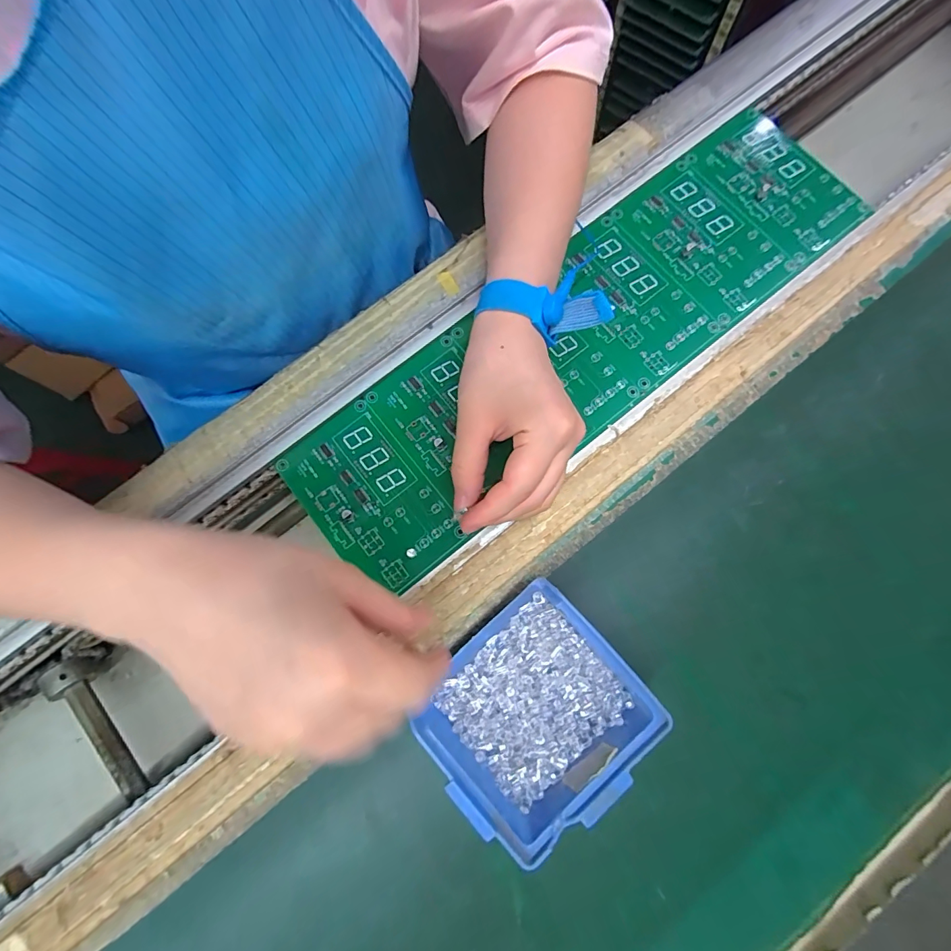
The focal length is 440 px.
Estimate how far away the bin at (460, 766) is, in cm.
24.2
